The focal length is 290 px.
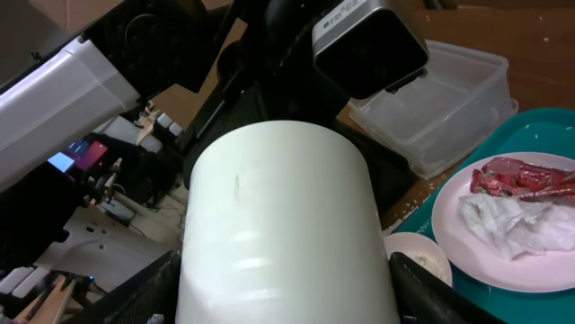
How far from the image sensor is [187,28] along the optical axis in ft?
0.60

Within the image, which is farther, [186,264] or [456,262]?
[456,262]

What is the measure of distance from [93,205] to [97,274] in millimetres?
76

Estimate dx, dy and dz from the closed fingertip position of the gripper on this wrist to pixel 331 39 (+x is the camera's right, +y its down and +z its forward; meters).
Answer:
(0.022, -0.092, 0.042)

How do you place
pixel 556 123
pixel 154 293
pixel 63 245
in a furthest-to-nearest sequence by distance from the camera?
pixel 556 123 > pixel 63 245 > pixel 154 293

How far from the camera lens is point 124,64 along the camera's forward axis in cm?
19.3

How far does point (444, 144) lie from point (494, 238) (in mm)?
149

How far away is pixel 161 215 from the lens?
3017mm

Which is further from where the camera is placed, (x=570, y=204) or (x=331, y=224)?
(x=570, y=204)

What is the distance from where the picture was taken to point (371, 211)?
0.09 meters

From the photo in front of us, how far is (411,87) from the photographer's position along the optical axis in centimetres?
66.2

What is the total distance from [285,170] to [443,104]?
58.2 centimetres

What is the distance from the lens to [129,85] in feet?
0.66

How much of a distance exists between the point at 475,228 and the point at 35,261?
1.623ft

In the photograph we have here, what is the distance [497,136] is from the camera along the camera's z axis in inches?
17.15

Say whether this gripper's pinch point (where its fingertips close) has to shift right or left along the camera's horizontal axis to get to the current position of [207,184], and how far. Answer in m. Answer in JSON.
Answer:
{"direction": "left", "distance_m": 0.024}

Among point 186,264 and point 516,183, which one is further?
point 516,183

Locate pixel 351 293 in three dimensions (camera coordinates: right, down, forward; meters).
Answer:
(0.016, 0.032, 0.070)

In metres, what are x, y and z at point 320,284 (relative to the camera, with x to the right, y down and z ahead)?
(0.008, 0.029, 0.069)

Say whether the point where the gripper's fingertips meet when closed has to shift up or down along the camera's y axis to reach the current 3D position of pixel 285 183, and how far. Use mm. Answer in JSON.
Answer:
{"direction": "up", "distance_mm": 29}

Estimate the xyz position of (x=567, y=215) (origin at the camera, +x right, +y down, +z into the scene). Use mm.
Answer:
(316, 61, 323)

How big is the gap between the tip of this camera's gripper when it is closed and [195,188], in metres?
0.04

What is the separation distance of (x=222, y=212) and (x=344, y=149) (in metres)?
0.04

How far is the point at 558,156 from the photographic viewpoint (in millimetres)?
356

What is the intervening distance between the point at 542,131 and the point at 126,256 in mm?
569

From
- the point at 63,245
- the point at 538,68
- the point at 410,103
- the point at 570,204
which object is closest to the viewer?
the point at 63,245

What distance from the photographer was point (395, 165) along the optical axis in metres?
0.51
